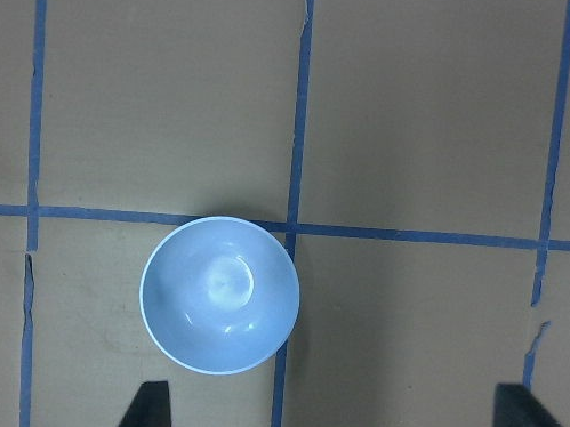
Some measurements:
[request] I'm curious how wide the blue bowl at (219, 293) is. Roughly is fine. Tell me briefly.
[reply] About 13cm, judging by the image.
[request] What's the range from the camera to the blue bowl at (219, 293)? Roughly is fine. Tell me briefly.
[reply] 50cm or so.
